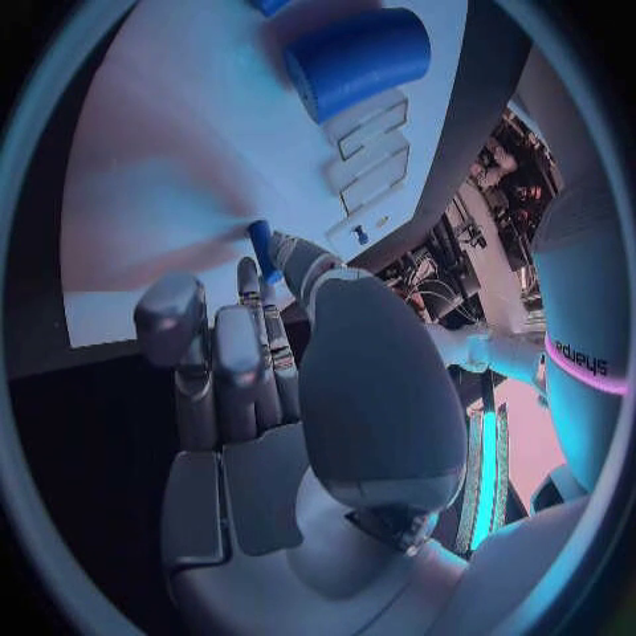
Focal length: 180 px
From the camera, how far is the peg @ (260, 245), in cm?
Looks like 11.9 centimeters.
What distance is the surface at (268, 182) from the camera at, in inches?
About 4.2 inches.
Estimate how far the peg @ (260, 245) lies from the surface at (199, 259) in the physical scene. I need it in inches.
It's about 2.2 inches.
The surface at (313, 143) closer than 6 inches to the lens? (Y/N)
Y
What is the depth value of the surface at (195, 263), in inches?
Roughly 4.9 inches.
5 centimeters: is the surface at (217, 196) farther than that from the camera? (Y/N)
Y
